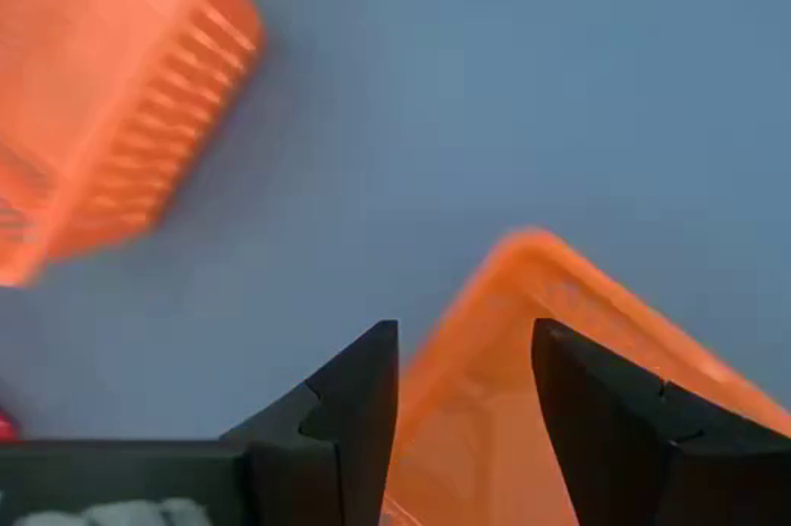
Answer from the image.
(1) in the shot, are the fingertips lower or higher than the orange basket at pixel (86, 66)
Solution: lower
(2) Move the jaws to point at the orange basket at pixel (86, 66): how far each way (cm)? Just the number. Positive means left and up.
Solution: [14.1, 5.7]
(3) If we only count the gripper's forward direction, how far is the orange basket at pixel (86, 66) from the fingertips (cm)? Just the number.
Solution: 11.1
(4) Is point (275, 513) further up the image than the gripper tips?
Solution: no
